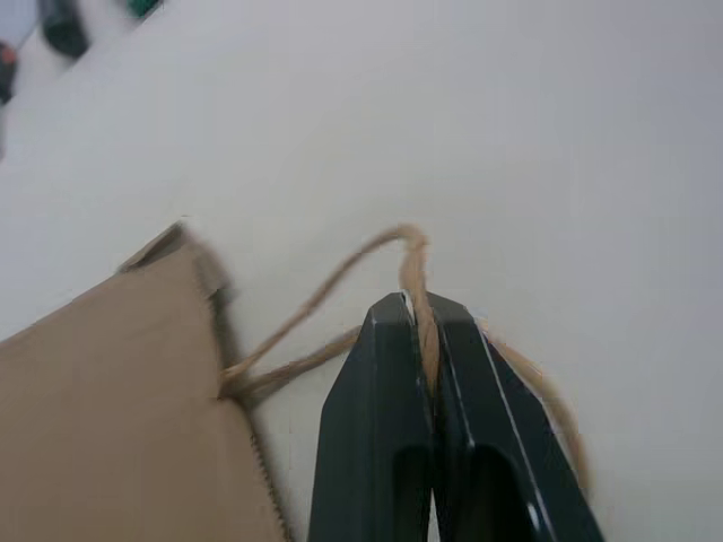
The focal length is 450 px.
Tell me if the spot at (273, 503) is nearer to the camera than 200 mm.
Yes

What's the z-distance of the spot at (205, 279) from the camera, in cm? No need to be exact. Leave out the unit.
17

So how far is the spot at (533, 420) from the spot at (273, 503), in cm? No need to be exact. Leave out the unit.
8

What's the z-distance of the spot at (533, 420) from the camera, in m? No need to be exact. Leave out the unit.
0.06

